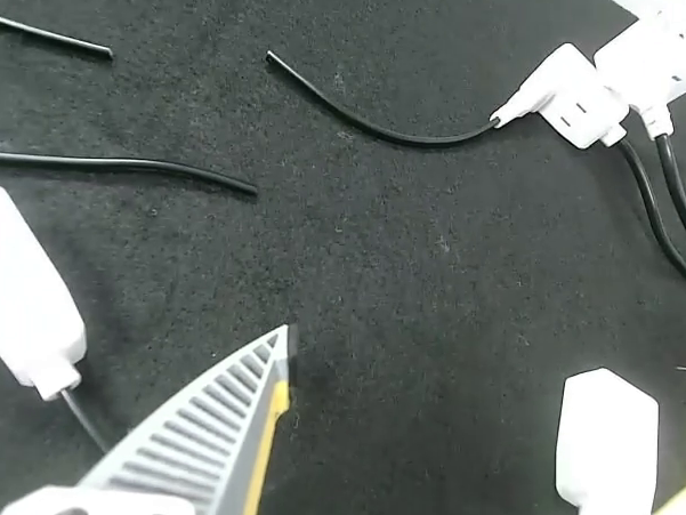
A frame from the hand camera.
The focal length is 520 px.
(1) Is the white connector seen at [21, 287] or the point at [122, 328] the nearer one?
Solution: the white connector seen at [21, 287]
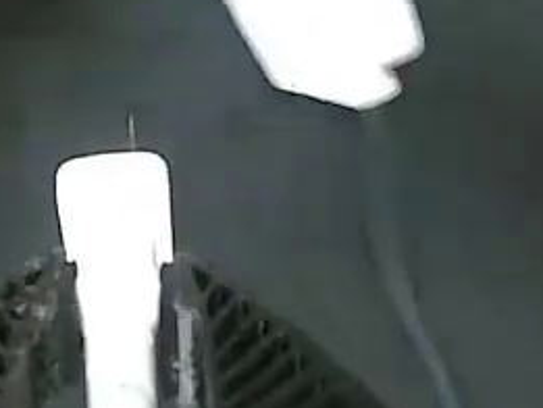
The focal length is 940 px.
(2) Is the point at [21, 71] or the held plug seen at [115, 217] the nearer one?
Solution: the held plug seen at [115, 217]
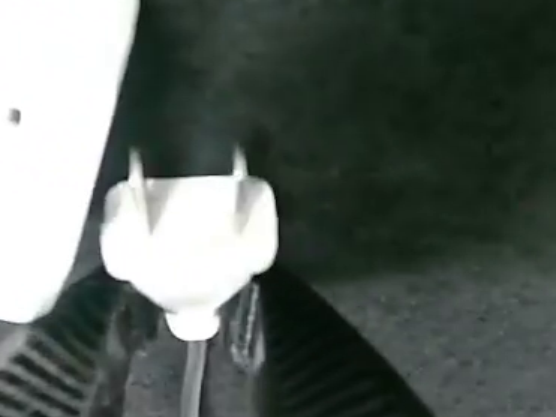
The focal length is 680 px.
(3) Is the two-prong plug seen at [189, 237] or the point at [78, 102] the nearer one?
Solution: the point at [78, 102]
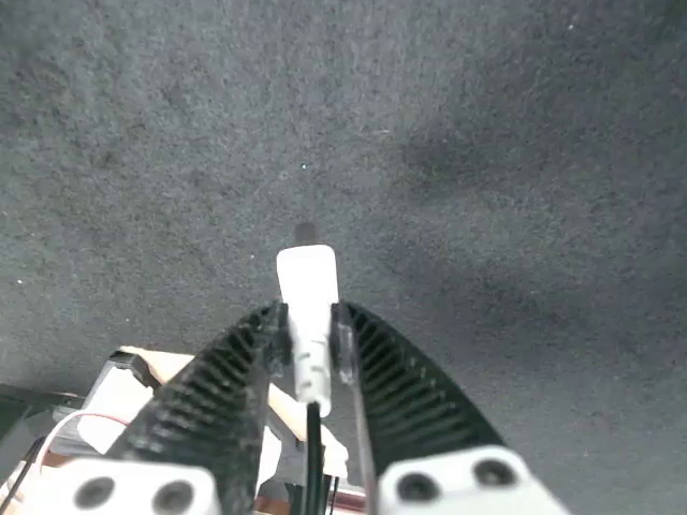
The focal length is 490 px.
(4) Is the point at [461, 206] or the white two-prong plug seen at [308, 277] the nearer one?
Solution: the white two-prong plug seen at [308, 277]
